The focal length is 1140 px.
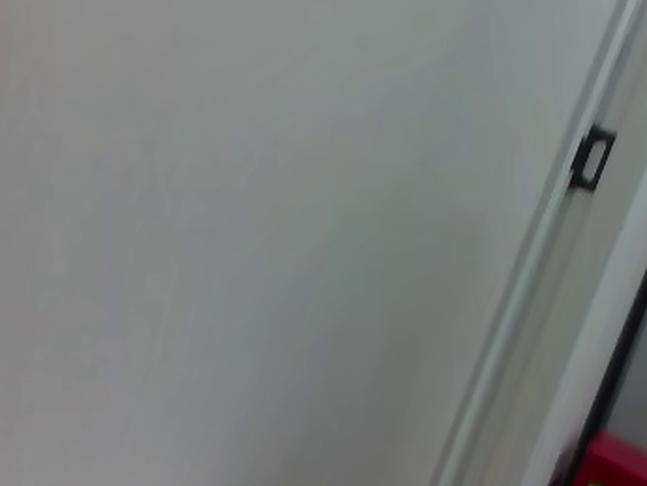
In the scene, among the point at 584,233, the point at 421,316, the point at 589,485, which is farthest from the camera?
the point at 589,485

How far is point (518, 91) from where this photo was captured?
0.907 meters

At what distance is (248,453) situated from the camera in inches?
27.90

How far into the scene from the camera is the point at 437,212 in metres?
0.840

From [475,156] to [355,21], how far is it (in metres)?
0.289

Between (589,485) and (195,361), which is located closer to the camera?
(195,361)

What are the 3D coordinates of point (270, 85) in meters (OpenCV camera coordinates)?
(-0.025, -0.075, 0.545)

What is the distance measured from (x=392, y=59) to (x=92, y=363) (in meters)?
0.266

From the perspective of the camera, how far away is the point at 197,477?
0.657 m

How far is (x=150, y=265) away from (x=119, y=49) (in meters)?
0.118

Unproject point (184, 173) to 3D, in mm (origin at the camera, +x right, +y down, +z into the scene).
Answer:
(-61, -31, 506)

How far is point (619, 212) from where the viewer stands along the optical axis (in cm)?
128.2

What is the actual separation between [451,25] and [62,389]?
0.362m

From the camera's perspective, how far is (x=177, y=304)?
0.550 metres

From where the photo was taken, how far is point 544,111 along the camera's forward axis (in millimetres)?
993

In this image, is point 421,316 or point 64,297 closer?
point 64,297

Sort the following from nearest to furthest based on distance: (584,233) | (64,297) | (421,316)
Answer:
(64,297) → (421,316) → (584,233)

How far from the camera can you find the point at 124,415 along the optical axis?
54.9cm

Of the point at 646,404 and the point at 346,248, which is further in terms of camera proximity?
the point at 646,404

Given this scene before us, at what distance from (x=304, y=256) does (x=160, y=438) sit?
0.137m

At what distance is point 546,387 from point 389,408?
412 mm

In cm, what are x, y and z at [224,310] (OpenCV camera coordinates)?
(-5.2, 3.5, 59.9)

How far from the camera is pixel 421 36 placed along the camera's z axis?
0.686 metres
